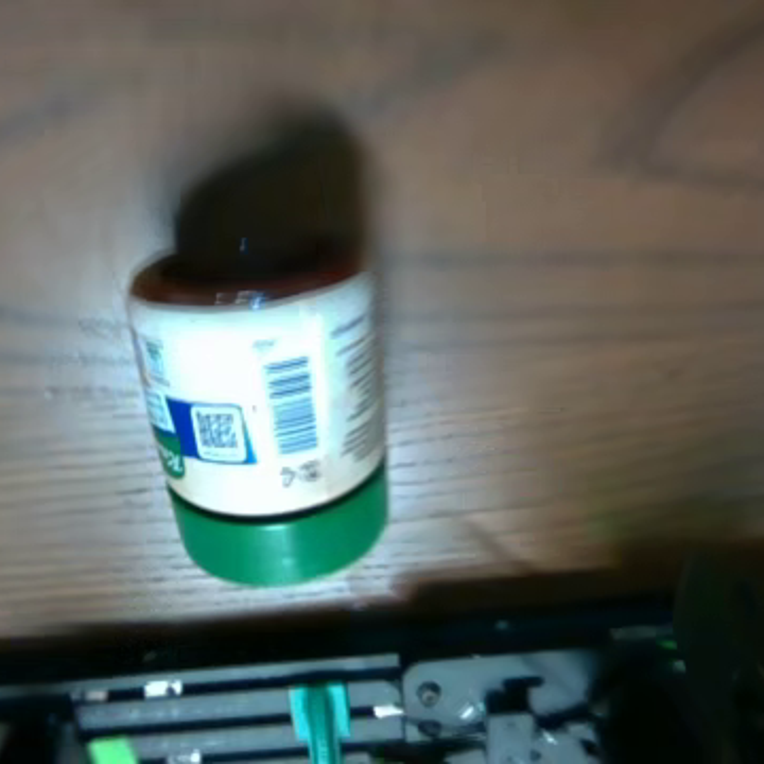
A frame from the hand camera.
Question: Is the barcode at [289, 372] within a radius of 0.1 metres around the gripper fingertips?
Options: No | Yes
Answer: Yes

